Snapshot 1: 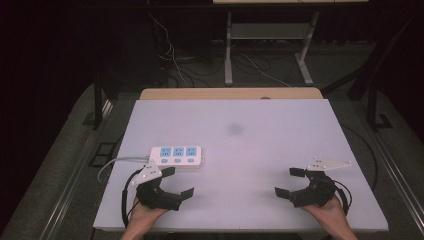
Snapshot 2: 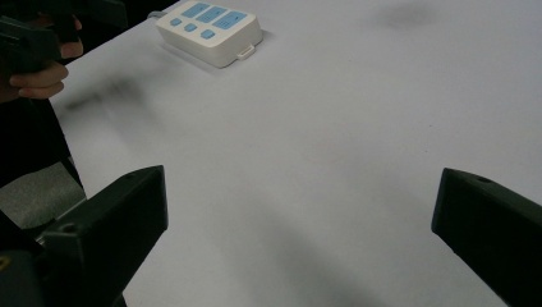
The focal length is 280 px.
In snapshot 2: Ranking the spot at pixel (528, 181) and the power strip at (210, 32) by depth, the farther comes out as the power strip at (210, 32).
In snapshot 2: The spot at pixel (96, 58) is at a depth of 45.1 centimetres.
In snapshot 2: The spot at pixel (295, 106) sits 23.9 centimetres from the camera.
